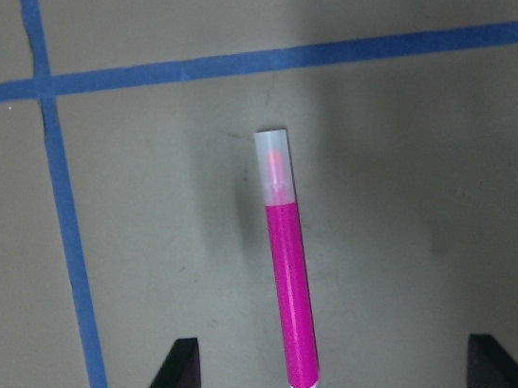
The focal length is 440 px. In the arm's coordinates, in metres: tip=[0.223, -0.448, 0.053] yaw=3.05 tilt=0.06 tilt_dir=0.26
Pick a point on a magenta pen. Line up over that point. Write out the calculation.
Magenta pen: at (291, 291)
Going straight down, the gripper lands at: (328, 294)
Offset right in the image ≈ -0.017 m
Offset up in the image ≈ 0.002 m
Image right, in the arm's axes = (cos(yaw), sin(yaw)) = (cos(3.05), sin(3.05)) = (-0.996, 0.091)
Image up, in the arm's axes = (-sin(yaw), cos(yaw)) = (-0.091, -0.996)
Move = offset right · image right + offset up · image up = -0.017 · (-0.996, 0.091) + 0.002 · (-0.091, -0.996) = (0.017, -0.004) m
Goal = tip + move = (0.223, -0.448) + (0.017, -0.004) = (0.240, -0.452) m
Distance to move = √(0.017² + (-0.004)²) = 0.017 m
Lined up to begin with (within 0.02 m)? 0.017 < 0.02, so yes
